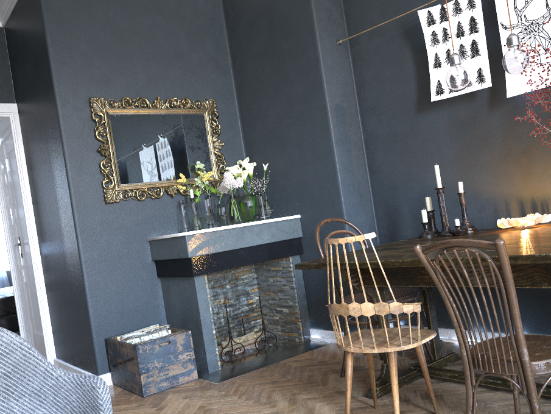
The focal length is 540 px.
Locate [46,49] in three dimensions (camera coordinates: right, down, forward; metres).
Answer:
(-1.59, -1.09, 3.81)

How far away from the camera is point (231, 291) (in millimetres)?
4381

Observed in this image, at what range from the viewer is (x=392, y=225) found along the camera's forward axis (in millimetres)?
3823

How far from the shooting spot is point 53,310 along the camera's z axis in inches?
177

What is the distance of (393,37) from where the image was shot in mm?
3648

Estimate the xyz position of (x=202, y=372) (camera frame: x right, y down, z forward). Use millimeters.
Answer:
(-499, 1131, 3668)

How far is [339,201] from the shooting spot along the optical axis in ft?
12.5

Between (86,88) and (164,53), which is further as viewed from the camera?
(164,53)

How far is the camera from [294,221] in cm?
414

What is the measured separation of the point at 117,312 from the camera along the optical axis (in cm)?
386

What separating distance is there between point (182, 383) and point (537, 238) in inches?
91.8

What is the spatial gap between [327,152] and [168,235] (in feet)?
4.13

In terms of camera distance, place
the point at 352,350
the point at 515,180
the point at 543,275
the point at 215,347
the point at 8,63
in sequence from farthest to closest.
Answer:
the point at 8,63, the point at 215,347, the point at 515,180, the point at 352,350, the point at 543,275

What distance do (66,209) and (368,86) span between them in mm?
2324

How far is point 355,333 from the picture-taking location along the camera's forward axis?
2533 millimetres

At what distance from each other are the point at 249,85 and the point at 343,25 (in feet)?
3.10

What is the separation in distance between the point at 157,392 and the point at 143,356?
247mm

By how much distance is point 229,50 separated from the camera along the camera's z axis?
4678mm

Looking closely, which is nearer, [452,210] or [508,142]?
[508,142]

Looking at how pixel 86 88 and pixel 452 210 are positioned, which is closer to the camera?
pixel 452 210

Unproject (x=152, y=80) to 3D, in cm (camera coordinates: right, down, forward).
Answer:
(-95, -98, 423)

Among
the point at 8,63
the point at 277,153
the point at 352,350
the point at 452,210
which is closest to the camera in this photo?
the point at 352,350

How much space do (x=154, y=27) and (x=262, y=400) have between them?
2949mm
